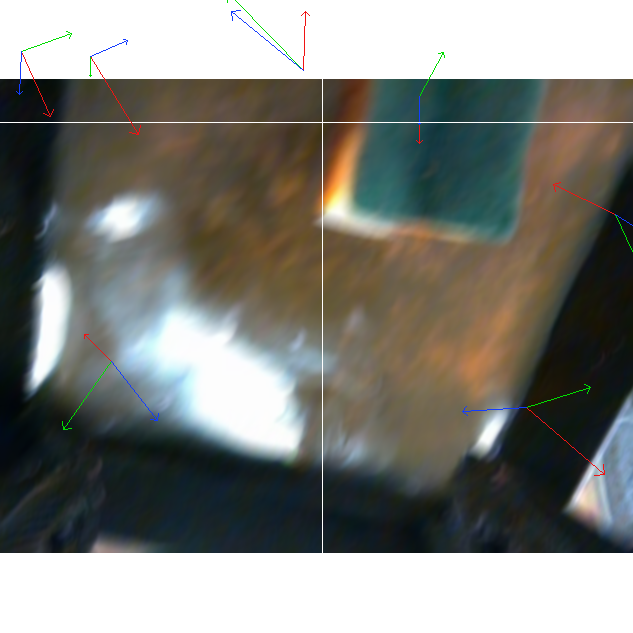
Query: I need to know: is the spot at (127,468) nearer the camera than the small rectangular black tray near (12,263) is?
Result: No.
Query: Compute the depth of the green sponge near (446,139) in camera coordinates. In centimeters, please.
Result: 12.2
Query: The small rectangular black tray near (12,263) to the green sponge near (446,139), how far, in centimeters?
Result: 12.8
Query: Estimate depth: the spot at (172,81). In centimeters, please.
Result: 13.5
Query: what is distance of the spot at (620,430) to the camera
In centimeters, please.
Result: 18.8
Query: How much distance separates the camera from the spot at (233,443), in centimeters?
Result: 17.7
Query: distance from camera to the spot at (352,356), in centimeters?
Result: 16.9
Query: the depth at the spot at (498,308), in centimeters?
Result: 16.7
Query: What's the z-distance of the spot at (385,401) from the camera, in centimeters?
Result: 17.6
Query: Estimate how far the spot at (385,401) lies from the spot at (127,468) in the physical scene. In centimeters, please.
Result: 9.8
